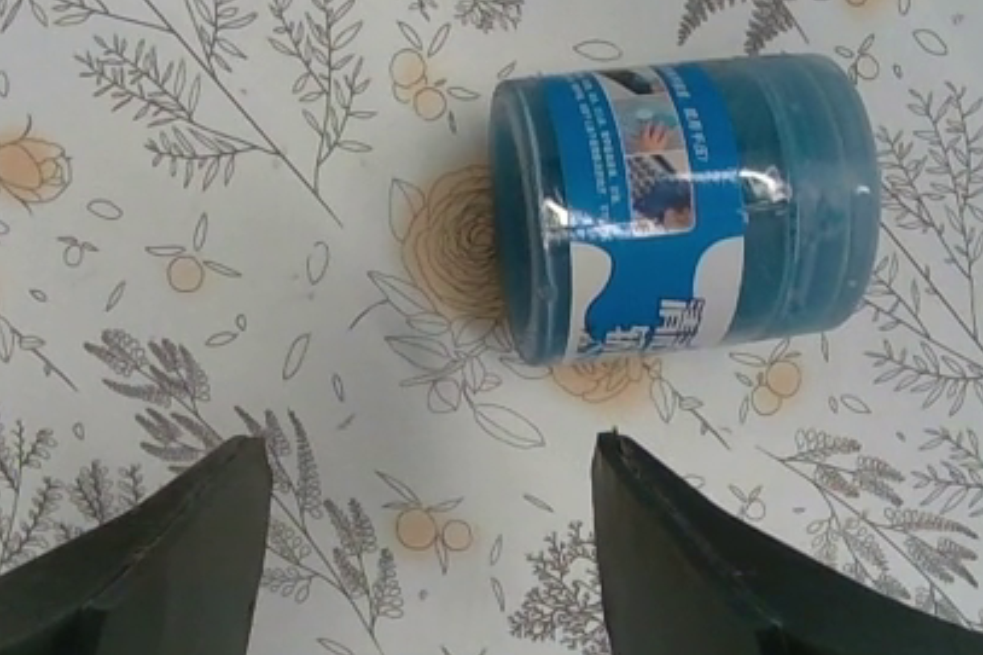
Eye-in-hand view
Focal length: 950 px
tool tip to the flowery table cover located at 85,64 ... 5.9in
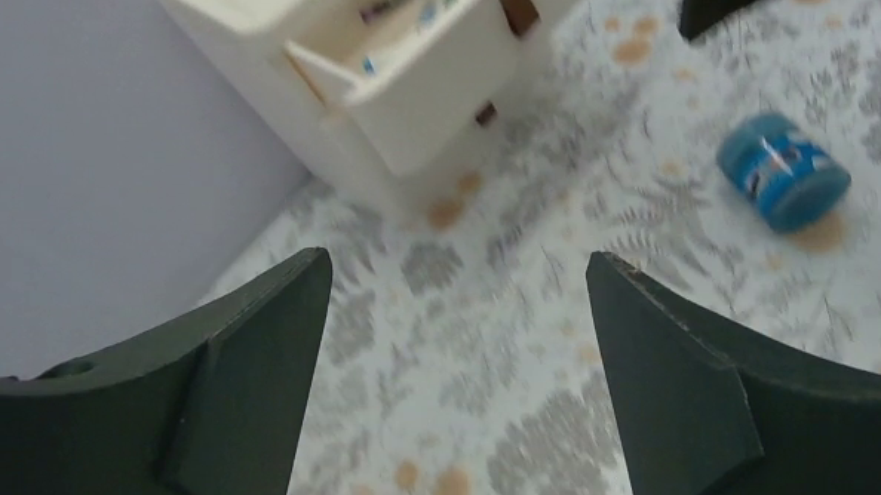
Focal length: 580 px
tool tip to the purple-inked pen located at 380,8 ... 15.3in
